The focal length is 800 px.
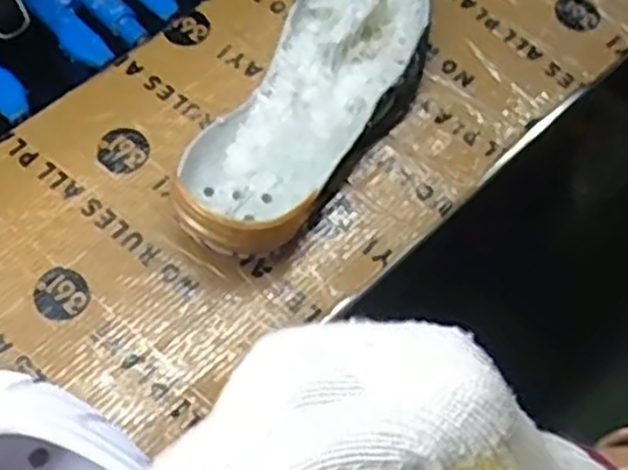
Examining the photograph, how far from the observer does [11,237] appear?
48.9 centimetres

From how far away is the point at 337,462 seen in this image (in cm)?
21.3

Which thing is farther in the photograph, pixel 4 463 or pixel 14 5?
pixel 14 5

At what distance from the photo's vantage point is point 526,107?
1.840 ft

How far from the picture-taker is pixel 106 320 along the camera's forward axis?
0.475m

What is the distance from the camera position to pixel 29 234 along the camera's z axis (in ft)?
1.610

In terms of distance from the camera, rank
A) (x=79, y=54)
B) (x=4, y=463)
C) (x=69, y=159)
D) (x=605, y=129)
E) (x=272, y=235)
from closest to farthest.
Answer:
(x=4, y=463) < (x=272, y=235) < (x=69, y=159) < (x=79, y=54) < (x=605, y=129)

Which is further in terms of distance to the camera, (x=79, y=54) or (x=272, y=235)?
(x=79, y=54)

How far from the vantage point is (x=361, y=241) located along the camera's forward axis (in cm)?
50.9

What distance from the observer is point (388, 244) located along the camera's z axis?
511 millimetres

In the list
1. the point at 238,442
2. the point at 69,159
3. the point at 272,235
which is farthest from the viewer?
the point at 69,159

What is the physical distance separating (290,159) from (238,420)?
0.919 feet

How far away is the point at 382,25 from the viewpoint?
537mm

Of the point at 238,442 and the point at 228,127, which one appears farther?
the point at 228,127

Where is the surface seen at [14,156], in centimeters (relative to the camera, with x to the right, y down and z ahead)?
(-19.4, -5.1, 50.9)

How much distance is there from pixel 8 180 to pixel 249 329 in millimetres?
183

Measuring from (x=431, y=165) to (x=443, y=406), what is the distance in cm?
33.3

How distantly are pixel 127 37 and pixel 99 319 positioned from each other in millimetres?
239

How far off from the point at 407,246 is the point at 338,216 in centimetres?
4.7

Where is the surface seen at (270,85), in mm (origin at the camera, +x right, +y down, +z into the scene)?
(-28, -97, 513)

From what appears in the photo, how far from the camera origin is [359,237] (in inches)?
20.05

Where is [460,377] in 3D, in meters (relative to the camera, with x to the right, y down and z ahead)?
(0.041, 0.040, 0.227)

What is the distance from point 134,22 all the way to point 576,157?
0.730 meters
